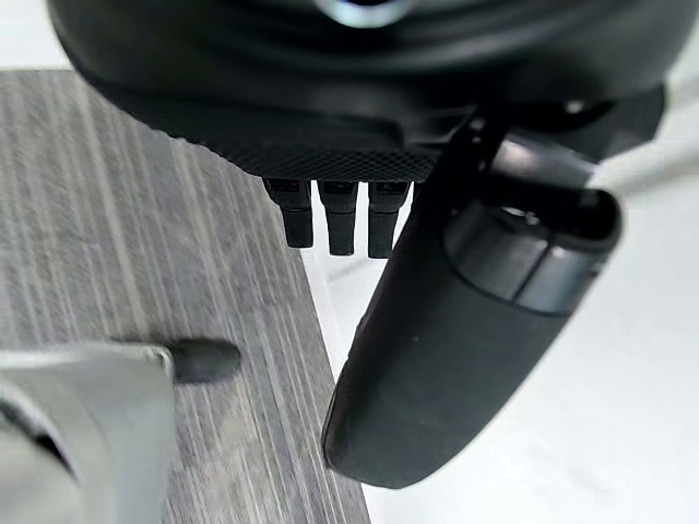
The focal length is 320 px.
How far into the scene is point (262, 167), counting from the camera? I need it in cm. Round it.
Close to 8 cm.
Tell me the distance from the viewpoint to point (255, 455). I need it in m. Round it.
Around 0.55 m.
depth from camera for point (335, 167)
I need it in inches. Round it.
The depth is 3 in.
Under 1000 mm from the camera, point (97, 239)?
yes
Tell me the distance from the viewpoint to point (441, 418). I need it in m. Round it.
Estimated at 0.07 m.
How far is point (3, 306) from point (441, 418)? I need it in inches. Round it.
The distance is about 26 in.
